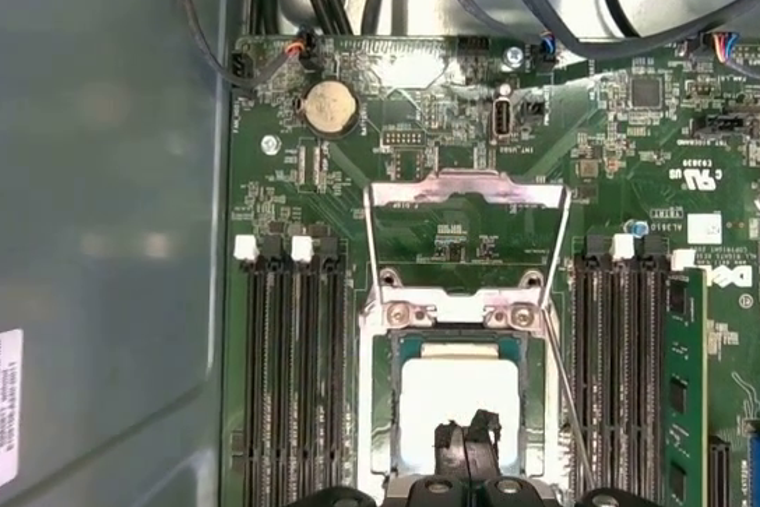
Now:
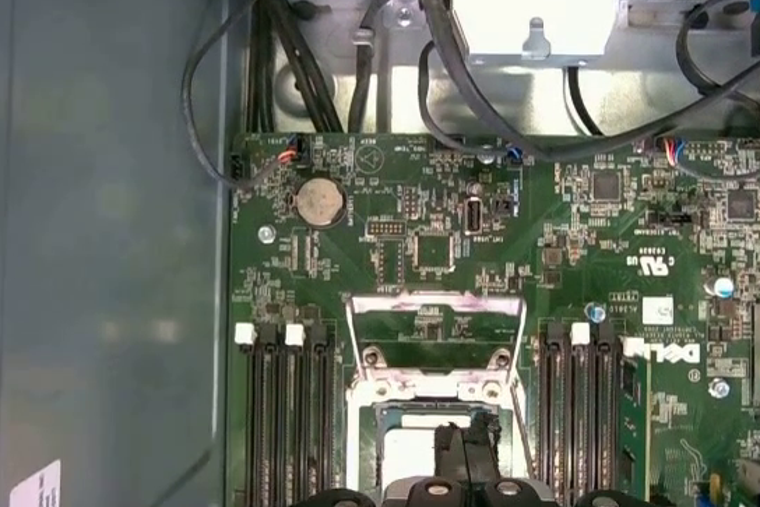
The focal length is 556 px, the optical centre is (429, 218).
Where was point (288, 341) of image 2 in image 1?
[294, 255]
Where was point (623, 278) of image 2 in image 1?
[666, 193]
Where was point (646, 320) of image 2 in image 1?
[691, 239]
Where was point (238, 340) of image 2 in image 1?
[238, 255]
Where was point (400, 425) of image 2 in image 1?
[419, 354]
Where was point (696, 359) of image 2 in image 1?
[748, 283]
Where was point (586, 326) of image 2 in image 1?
[629, 237]
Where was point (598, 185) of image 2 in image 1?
[637, 91]
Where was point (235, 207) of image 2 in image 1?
[236, 115]
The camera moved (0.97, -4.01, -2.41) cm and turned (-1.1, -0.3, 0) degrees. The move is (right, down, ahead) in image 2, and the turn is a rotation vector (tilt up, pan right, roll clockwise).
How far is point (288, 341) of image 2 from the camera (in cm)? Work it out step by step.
Same point in image 1: (294, 255)
Lens distortion: small
Corrected for the turn = (294, 255) rotated by (1.1, 0.3, 0) degrees = (297, 244)
Parallax in y = 244 − 341 = -97 px
Pixels from centre = 244 − 218 = 26 px
Depth = (focal length × move down − pixels from centre × move ahead) / parallax = (556 × (-4.01) − 26 × (-2.41)) / (-97) = (-2229.56 − (-62.66)) / (-97) = -2166.9 / (-97) = 22.3 cm
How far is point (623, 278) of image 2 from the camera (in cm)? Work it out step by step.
Same point in image 1: (666, 193)
Lens distortion: small
Corrected for the turn = (666, 193) rotated by (1.1, 0.3, 0) degrees = (670, 182)
Parallax in y = 182 − 278 = -96 px
Pixels from centre = 182 − 218 = -36 px
Depth = (focal length × move down − pixels from centre × move ahead) / parallax = (556 × (-4.01) − (-36) × (-2.41)) / (-96) = (-2229.56 − 86.76) / (-96) = -2316.32 / (-96) = 24.1 cm
